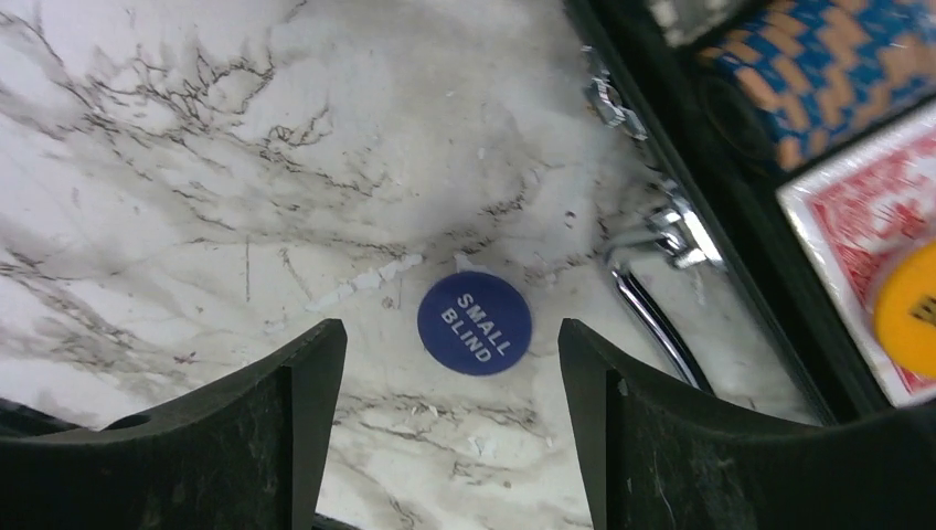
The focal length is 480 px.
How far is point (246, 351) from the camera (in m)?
0.23
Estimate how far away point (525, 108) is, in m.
0.17
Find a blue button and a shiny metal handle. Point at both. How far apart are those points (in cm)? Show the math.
Blue button: at (472, 319), depth ≈ 19.6 cm
Shiny metal handle: at (638, 243), depth ≈ 17.6 cm
Offset across the image ≈ 6.8 cm
Depth offset = 19.6 - 17.6 = 2.0 cm
Distance = √(offset across the image² + depth offset²) = √(6.8² + 2.0²) = 7.1 cm
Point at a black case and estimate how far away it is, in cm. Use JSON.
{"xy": [732, 193], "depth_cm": 12.6}
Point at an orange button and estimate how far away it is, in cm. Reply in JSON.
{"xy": [905, 306], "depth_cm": 13.6}
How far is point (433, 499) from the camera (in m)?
0.25
